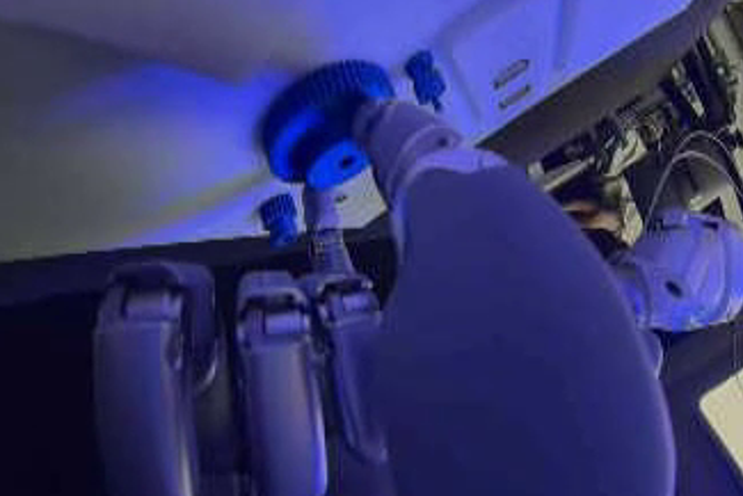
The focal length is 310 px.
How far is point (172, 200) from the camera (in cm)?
11.6
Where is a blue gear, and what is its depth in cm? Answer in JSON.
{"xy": [307, 129], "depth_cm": 11.1}
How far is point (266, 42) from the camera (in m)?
0.080
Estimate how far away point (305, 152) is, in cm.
12.0
